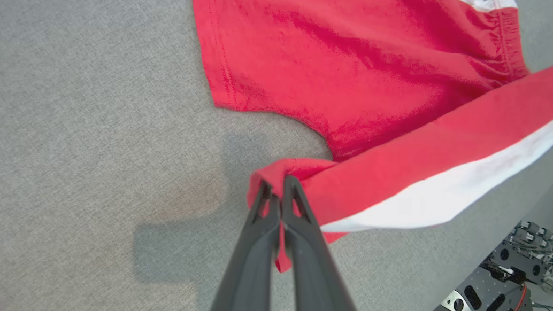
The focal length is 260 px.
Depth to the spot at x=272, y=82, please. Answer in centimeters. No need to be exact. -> 21 cm
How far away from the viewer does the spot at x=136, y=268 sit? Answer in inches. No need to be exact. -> 8 in
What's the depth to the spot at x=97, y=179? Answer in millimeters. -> 193 mm
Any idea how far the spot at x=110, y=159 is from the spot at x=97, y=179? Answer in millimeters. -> 17 mm
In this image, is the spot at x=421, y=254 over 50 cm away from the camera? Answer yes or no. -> No
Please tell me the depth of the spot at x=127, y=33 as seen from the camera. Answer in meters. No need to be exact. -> 0.21 m
